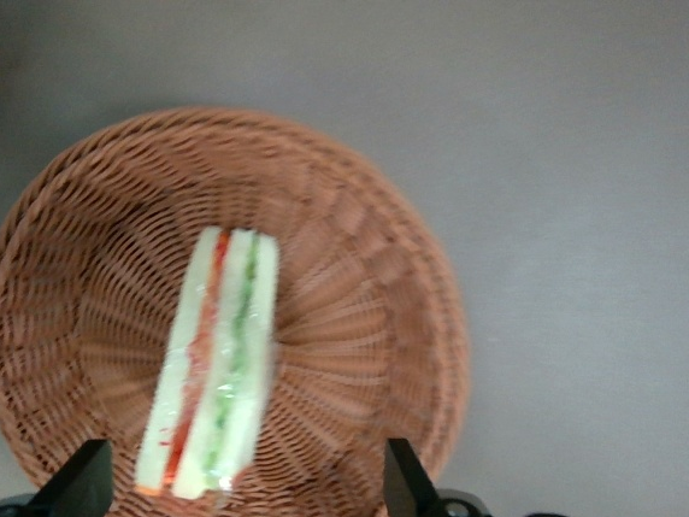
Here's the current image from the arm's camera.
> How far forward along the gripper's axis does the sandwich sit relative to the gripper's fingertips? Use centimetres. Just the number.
7.5
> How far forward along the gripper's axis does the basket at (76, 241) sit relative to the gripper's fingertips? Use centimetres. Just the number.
14.4
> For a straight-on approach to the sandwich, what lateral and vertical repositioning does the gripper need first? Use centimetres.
left 3.5 / up 0.7
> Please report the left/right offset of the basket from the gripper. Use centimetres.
left 13.3
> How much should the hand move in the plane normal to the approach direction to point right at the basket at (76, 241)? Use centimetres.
left 13.3 / up 6.4
